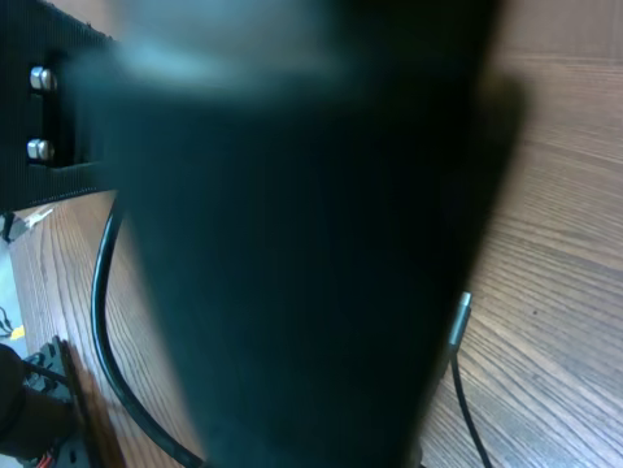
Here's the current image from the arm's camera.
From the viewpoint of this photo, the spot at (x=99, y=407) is 0.486 metres away.
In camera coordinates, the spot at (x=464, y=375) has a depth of 0.352 metres.
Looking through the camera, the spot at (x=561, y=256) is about 0.383 metres away.
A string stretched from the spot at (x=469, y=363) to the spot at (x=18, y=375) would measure 0.413 metres.
